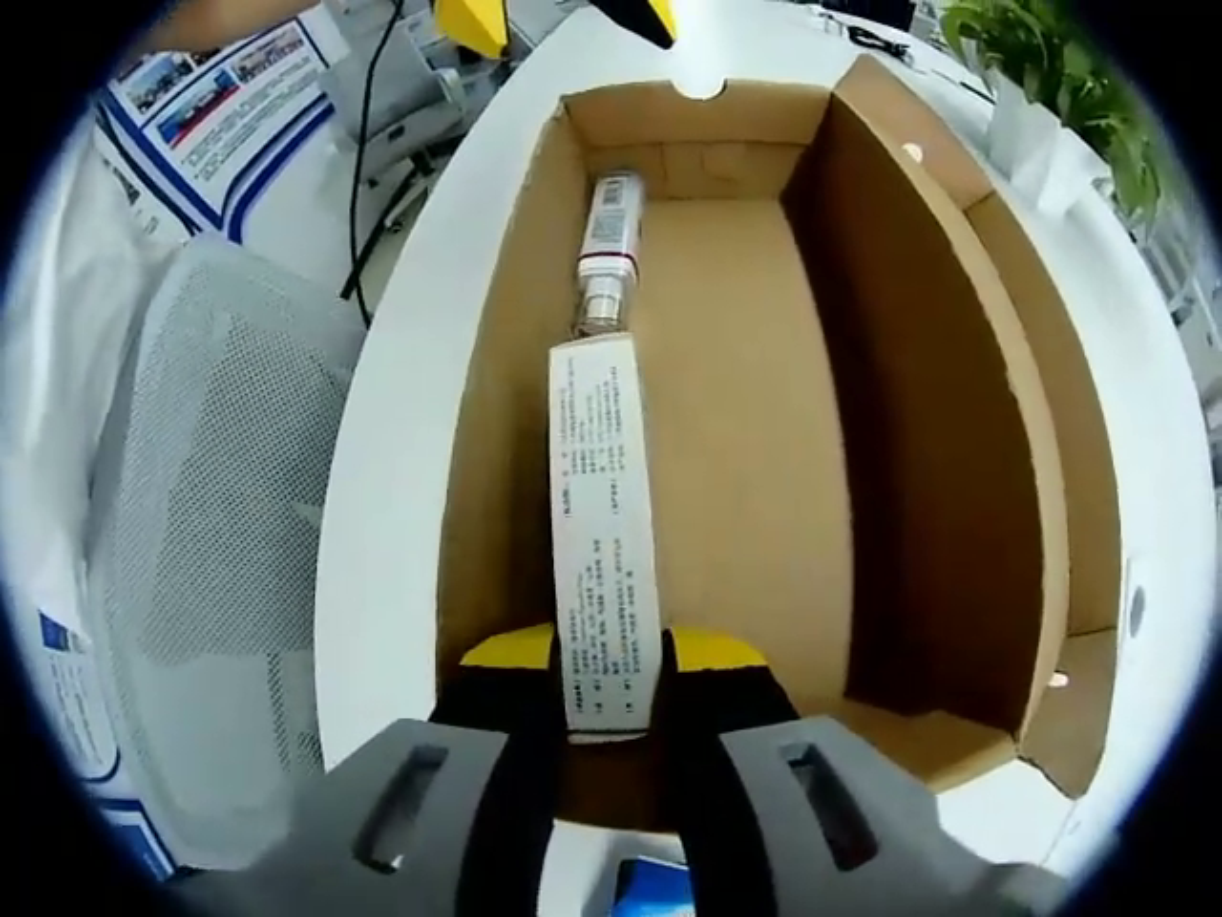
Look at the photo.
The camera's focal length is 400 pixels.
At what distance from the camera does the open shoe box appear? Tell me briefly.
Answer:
Roughly 0.177 meters.
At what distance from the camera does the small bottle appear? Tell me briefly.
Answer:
Roughly 0.181 meters.
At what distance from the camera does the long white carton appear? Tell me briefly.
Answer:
Roughly 0.104 meters.
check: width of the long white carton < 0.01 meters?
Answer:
no
